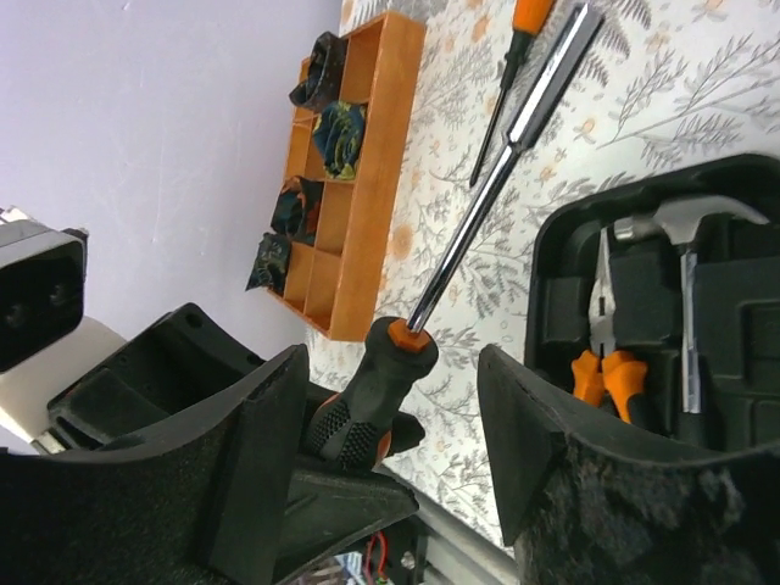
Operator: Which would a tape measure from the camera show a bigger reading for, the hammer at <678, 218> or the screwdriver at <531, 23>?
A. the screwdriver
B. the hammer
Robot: A
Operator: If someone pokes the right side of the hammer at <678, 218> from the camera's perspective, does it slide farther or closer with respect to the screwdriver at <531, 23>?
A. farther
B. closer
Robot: B
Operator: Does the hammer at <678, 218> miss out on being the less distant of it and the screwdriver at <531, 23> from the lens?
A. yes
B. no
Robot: B
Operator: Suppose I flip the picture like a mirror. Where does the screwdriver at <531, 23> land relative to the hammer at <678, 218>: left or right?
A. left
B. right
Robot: B
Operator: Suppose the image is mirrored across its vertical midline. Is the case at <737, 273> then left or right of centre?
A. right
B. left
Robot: B
